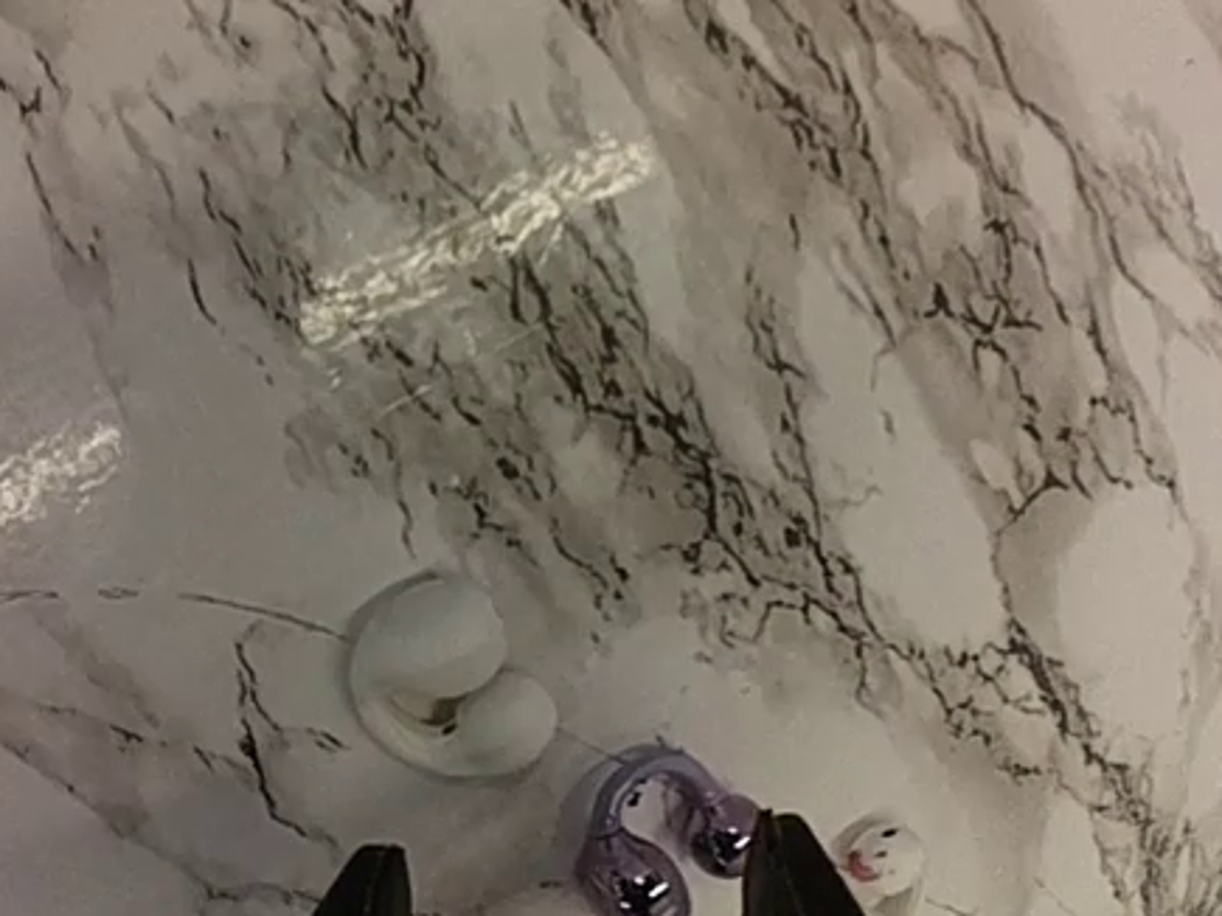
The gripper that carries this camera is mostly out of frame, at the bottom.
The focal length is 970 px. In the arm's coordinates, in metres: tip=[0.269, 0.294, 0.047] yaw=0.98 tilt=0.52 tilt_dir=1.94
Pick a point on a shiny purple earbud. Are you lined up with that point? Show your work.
Shiny purple earbud: at (630, 880)
Going straight down, the gripper lands at: (468, 773)
Gap right in the image ~ 0.022 m
Gap up in the image ~ -0.019 m
Image right, in the arm's axes = (cos(yaw), sin(yaw)) = (cos(0.98), sin(0.98)) = (0.557, 0.830)
Image up, in the arm's axes = (-sin(yaw), cos(yaw)) = (-0.830, 0.557)
Move = gap right * image right + gap up * image up = 0.022 * (0.557, 0.830) + (-0.019) * (-0.830, 0.557) = (0.028, 0.008) m
New position = tip + move = (0.269, 0.294) + (0.028, 0.008) = (0.297, 0.302) m
Length of the move = sqrt(0.028**2 + 0.008**2) = 0.029 m
Lined up (within 0.02 m)? 0.029 >= 0.02, so no
